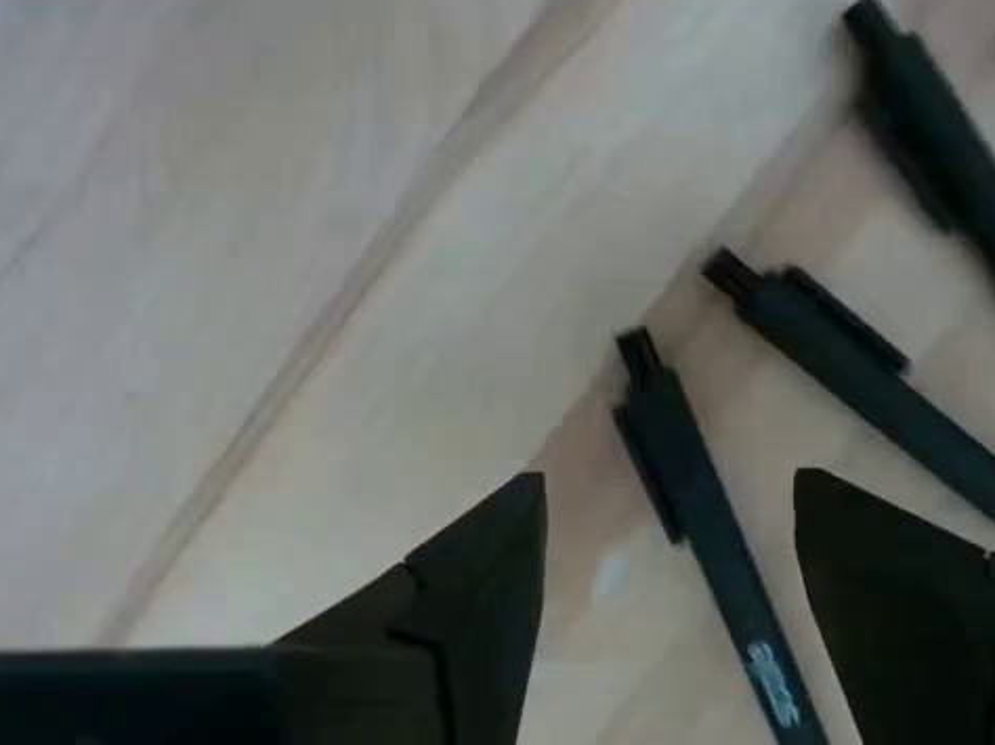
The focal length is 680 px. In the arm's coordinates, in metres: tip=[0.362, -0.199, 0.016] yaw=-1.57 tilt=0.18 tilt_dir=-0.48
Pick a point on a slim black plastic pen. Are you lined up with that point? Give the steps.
Slim black plastic pen: pixel (706, 515)
Spot straight below the gripper: (651, 464)
Error right in the image: about 0.011 m
Error up in the image: about -0.010 m
Image right, in the arm's axes = (cos(yaw), sin(yaw)) = (cos(-1.57), sin(-1.57)) = (0.001, -1.000)
Image up, in the arm's axes = (-sin(yaw), cos(yaw)) = (1.000, 0.001)
Move = error right * image right + error up * image up = 0.011 * (0.001, -1.000) + (-0.010) * (1.000, 0.001) = (-0.010, -0.011) m
New position = tip + move = (0.362, -0.199) + (-0.010, -0.011) = (0.352, -0.210) m
Distance to move = sqrt((-0.010)^2 + (-0.011)^2) = 0.015 m
Lined up (within 0.02 m)? 0.015 < 0.02, so yes
